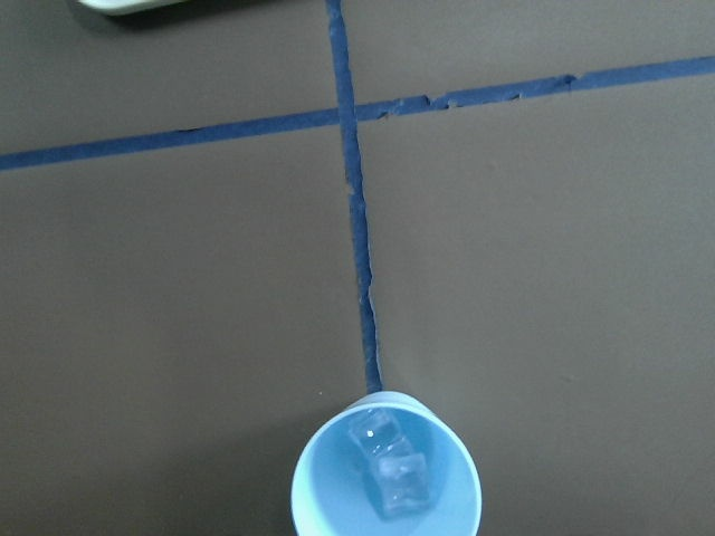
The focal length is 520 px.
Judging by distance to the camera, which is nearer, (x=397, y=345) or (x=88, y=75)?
(x=397, y=345)

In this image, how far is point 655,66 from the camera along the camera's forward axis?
0.291 m

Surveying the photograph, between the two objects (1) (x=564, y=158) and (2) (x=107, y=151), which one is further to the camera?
(2) (x=107, y=151)

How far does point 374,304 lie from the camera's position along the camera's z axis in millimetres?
297

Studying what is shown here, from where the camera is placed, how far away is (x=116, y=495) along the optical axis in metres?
0.303

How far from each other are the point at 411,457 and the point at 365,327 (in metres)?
0.075

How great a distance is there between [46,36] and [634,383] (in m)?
0.406

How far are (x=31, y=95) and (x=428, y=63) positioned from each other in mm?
245

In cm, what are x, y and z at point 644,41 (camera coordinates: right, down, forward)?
(16.2, -12.8, 29.2)

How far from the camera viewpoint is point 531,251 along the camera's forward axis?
0.291 metres

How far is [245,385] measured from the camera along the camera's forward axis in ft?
0.986

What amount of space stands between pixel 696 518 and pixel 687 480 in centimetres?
2.1

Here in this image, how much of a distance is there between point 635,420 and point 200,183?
0.922 feet

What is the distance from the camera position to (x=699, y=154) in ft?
0.941

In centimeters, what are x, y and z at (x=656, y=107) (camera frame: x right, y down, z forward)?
(16.7, -8.9, 29.0)

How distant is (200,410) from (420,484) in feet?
0.434

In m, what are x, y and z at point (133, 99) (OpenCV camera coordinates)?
(-0.137, -0.101, 0.314)

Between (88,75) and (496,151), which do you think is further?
(88,75)

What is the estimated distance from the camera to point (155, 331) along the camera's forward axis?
306mm

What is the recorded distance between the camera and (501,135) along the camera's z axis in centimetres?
29.6

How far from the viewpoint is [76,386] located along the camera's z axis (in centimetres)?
30.8
